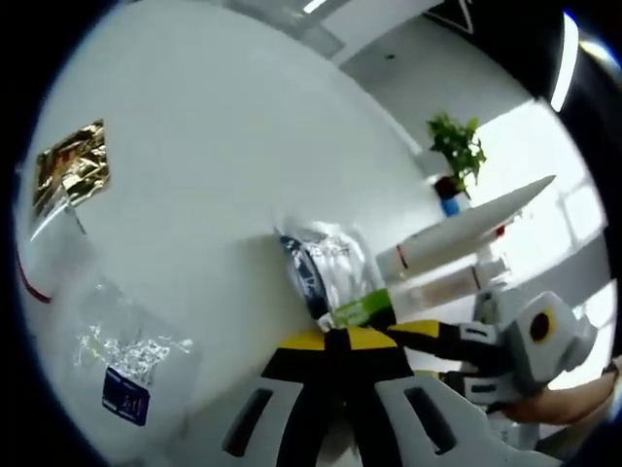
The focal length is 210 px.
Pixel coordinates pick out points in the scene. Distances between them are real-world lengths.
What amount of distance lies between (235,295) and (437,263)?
16.0 centimetres

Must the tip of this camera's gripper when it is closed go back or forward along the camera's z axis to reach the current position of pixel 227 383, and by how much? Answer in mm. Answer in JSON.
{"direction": "back", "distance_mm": 56}

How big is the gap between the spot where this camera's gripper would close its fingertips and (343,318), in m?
0.012

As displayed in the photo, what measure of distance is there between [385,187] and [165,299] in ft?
1.045

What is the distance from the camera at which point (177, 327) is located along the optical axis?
0.065 m

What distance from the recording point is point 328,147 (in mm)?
235

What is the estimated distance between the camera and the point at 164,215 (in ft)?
0.258

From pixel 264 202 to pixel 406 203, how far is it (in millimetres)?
306

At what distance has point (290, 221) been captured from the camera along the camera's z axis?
140 mm

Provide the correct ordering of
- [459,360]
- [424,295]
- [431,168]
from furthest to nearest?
1. [431,168]
2. [424,295]
3. [459,360]

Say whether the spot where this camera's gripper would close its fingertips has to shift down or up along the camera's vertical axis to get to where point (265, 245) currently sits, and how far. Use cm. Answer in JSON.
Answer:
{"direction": "up", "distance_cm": 4.7}

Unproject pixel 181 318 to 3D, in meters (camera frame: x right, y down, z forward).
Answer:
(-0.066, 0.035, 0.068)

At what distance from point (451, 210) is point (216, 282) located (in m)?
0.908

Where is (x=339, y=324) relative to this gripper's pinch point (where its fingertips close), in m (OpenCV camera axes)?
(0.008, 0.004, 0.001)

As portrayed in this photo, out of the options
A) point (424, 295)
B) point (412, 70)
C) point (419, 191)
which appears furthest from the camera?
point (412, 70)

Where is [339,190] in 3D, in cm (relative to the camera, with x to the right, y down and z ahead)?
(0.9, -5.0, 20.7)

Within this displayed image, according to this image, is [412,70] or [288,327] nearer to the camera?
[288,327]

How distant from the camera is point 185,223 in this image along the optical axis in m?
0.086

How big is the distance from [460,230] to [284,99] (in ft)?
0.808

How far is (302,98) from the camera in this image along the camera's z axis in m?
0.256

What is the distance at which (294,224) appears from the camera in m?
0.142

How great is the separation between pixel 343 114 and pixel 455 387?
441mm

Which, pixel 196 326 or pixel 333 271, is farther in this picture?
pixel 333 271

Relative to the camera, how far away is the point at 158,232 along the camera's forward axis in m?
0.074

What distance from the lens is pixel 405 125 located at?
2117 mm

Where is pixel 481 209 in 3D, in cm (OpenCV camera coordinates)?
(11.2, -2.2, 12.3)

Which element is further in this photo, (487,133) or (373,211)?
(487,133)
